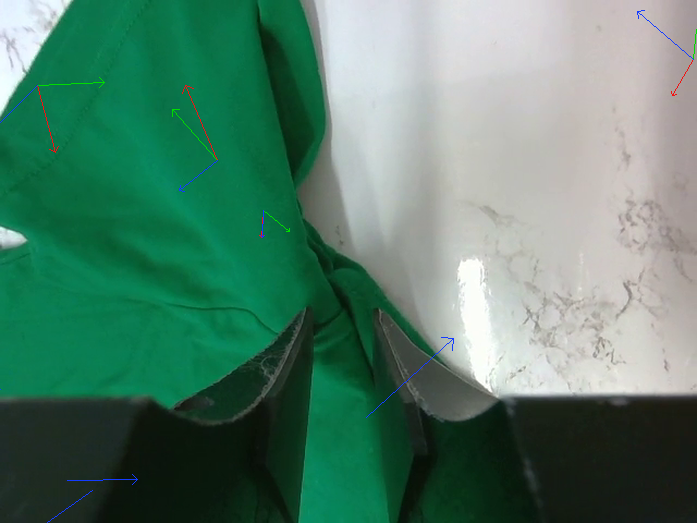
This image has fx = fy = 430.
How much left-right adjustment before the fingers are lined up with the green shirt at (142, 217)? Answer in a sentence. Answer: To line the gripper up with the green shirt at (142, 217), it needs to move 82 mm to the left.
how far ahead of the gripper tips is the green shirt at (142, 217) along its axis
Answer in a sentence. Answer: The fingertips would come level with the green shirt at (142, 217) after a forward move of 47 mm.
